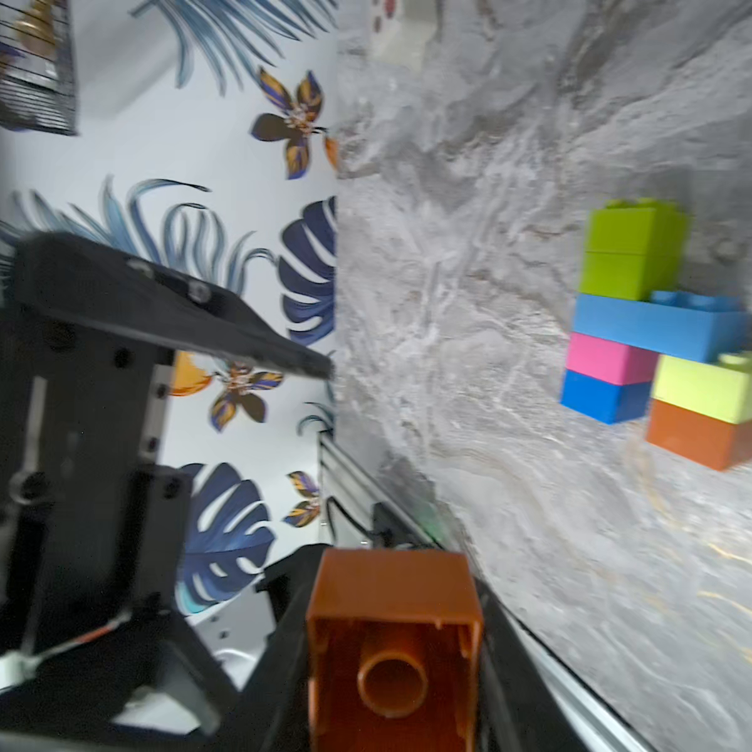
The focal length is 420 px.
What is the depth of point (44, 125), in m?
0.449
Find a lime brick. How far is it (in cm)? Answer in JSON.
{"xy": [727, 390], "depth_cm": 16.3}
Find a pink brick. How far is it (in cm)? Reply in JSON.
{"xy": [618, 364], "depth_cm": 19.9}
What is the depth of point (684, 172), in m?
0.198
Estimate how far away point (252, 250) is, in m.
0.584
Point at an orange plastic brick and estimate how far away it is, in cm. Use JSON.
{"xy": [393, 609], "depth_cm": 7.5}
